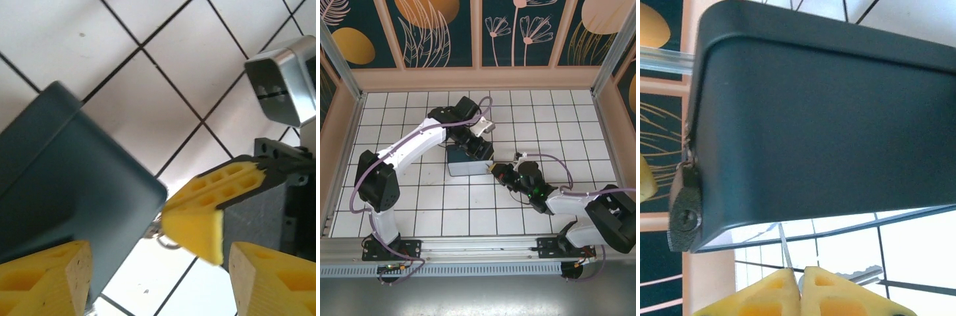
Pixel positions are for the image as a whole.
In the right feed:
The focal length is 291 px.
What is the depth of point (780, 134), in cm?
9.4
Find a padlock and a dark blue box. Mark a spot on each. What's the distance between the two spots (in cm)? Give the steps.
Padlock: pixel (684, 211), depth ≈ 12.5 cm
Dark blue box: pixel (837, 124), depth ≈ 10.2 cm
Difference across the image ≈ 7.1 cm
Depth difference = 12.5 - 10.2 = 2.3 cm
Straight-line distance = √(difference across the image² + depth difference²) = √(7.1² + 2.3²) = 7.5 cm
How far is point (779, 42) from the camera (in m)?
0.100
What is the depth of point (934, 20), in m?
0.165
